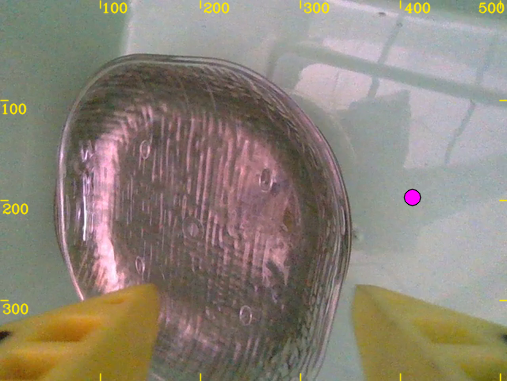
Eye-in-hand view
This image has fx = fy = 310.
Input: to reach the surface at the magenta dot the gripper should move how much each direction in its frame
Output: right: 7.0 cm; up: 0.7 cm; forward: 5.5 cm
